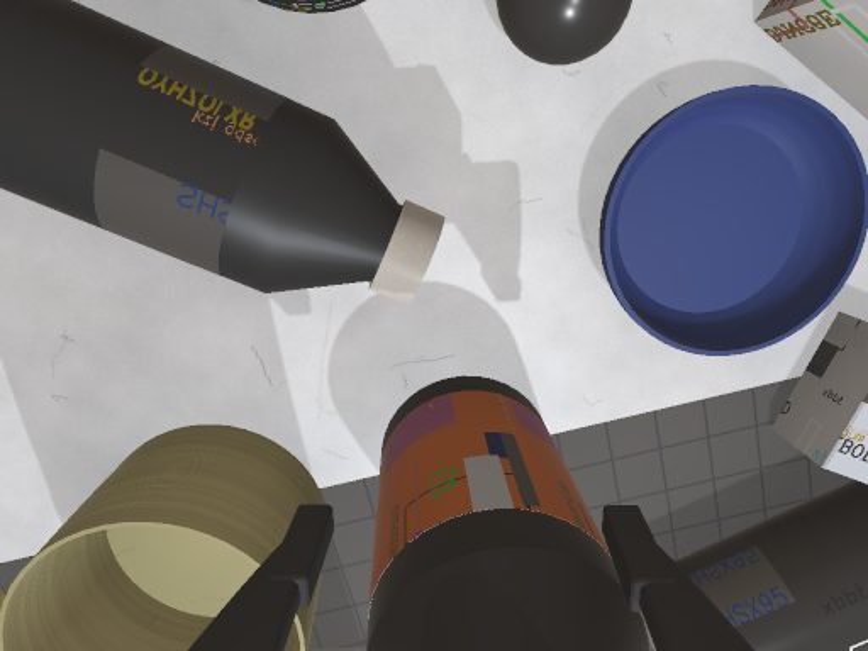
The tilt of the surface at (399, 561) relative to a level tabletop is 90 deg.
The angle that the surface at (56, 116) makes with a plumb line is 87 deg.
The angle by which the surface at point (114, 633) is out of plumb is 1 deg.
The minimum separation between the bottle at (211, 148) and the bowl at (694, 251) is 5 cm.
